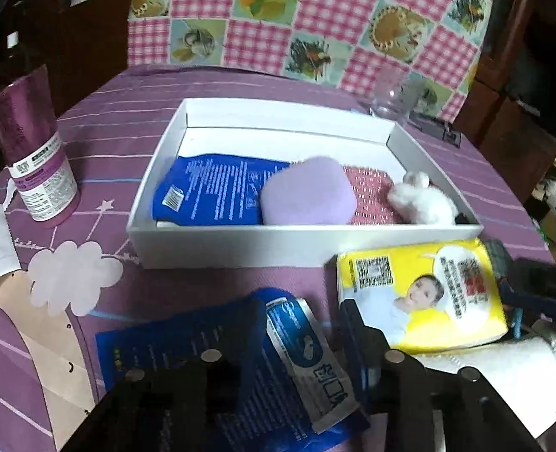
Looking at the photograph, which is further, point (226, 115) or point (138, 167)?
point (226, 115)

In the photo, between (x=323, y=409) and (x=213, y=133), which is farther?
(x=213, y=133)

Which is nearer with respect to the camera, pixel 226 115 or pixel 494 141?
pixel 226 115

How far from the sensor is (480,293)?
0.113 metres

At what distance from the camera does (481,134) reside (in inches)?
19.75

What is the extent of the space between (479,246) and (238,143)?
0.794 ft

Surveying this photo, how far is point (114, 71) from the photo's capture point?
0.458 m

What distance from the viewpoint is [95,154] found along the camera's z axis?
0.782ft

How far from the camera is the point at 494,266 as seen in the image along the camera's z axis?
141mm

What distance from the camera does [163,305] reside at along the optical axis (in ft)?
0.461

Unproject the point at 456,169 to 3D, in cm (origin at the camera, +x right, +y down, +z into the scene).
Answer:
(27.6, -9.3, 33.2)

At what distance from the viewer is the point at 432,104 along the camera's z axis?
0.469 metres

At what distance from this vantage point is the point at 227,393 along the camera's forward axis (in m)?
0.064

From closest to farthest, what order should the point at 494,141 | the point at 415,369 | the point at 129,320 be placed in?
the point at 415,369 < the point at 129,320 < the point at 494,141

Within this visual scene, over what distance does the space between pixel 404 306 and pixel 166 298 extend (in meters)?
0.138

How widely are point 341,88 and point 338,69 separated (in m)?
0.048

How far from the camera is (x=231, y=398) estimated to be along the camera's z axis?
63 millimetres

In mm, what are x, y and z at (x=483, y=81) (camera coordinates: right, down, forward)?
(473, -356, 403)

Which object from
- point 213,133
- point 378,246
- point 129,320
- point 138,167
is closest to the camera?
point 129,320

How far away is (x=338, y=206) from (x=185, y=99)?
0.698 ft

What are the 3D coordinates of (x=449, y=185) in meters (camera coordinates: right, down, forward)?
(0.167, -0.043, 0.215)

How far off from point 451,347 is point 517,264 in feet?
0.192

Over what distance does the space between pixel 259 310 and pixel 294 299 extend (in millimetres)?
40
